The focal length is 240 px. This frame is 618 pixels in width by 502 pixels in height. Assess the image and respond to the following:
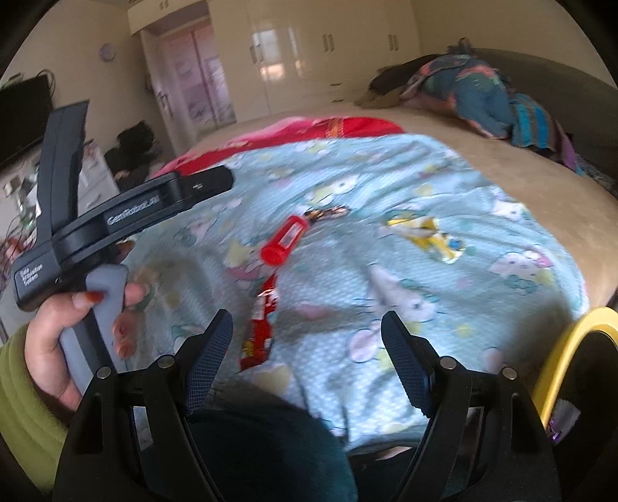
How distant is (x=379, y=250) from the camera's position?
0.900 ft

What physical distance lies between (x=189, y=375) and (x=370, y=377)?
0.523ft

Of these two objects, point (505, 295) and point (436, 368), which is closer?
point (436, 368)

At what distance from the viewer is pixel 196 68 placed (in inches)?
92.99

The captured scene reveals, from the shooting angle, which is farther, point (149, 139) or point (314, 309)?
point (149, 139)

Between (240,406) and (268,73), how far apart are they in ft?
9.394

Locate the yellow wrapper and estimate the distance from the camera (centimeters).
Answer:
(428, 231), 27.1 centimeters

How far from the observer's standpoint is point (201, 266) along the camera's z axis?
30.0 cm

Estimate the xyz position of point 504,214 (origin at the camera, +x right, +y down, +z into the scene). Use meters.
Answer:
(0.327, -0.065, 0.289)

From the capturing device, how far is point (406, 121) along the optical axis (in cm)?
93.9

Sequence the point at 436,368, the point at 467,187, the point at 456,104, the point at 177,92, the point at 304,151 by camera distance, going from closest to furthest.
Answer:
the point at 436,368 → the point at 467,187 → the point at 304,151 → the point at 456,104 → the point at 177,92

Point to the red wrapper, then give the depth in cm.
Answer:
(262,328), 19.5 cm

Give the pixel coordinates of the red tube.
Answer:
(286, 239)

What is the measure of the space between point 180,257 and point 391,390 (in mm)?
344

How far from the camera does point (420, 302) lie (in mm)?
201

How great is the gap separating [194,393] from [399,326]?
8.8 cm

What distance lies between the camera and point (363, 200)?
0.389 meters

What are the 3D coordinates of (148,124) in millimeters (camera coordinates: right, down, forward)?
(-1640, -1336, 1772)

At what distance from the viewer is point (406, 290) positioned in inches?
8.42

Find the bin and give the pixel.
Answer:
[571, 347]

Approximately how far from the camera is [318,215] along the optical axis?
36.5 centimetres
